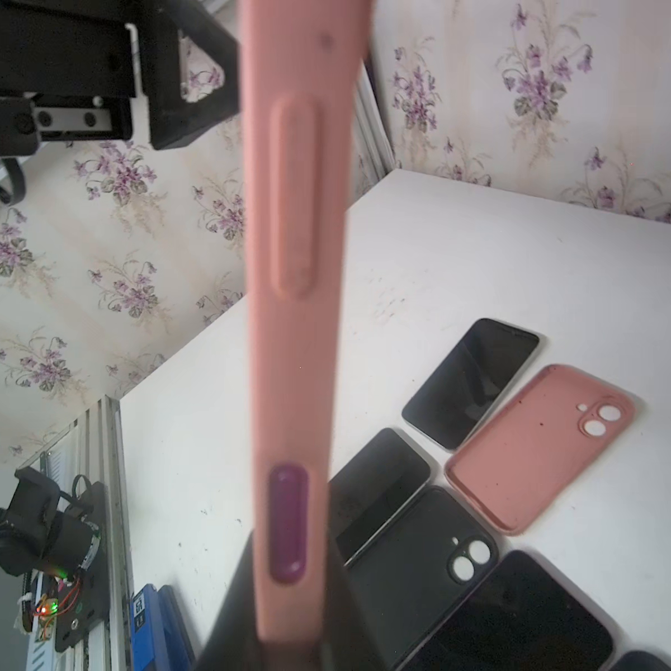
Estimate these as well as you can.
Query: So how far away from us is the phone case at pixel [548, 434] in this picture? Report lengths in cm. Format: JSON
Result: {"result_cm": 33.2}
